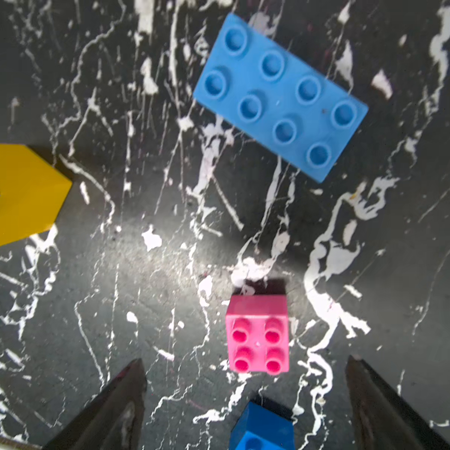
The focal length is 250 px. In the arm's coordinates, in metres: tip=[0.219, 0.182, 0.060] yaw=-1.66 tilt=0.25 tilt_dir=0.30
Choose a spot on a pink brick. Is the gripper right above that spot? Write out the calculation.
Pink brick: pixel (257, 314)
Spot straight below the gripper: (256, 321)
Gap right in the picture ≈ 0.000 m
Gap up in the picture ≈ 0.003 m
Picture right, in the arm's axes = (cos(yaw), sin(yaw)) = (cos(-1.66), sin(-1.66)) = (-0.089, -0.996)
Picture up, in the arm's axes = (-sin(yaw), cos(yaw)) = (0.996, -0.089)
Move = gap right * picture right + gap up * picture up = 0.000 * (-0.089, -0.996) + 0.003 * (0.996, -0.089) = (0.003, 0.000) m
Target = tip + move = (0.219, 0.182) + (0.003, 0.000) = (0.222, 0.182) m
Distance to move = sqrt(0.003^2 + 0.000^2) = 0.003 m
Lined up (within 0.02 m)? 0.003 < 0.02, so yes
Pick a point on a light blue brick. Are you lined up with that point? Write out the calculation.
Light blue brick: pixel (257, 85)
Spot straight below the gripper: (256, 321)
Gap right in the picture ≈ -0.001 m
Gap up in the picture ≈ 0.099 m
Picture right, in the arm's axes = (cos(yaw), sin(yaw)) = (cos(-1.66), sin(-1.66)) = (-0.089, -0.996)
Picture up, in the arm's axes = (-sin(yaw), cos(yaw)) = (0.996, -0.089)
Move = gap right * picture right + gap up * picture up = -0.001 * (-0.089, -0.996) + 0.099 * (0.996, -0.089) = (0.099, -0.008) m
Target = tip + move = (0.219, 0.182) + (0.099, -0.008) = (0.318, 0.174) m
Distance to move = sqrt(0.099^2 + (-0.008)^2) = 0.099 m
Lined up (within 0.02 m)? 0.099 >= 0.02, so no
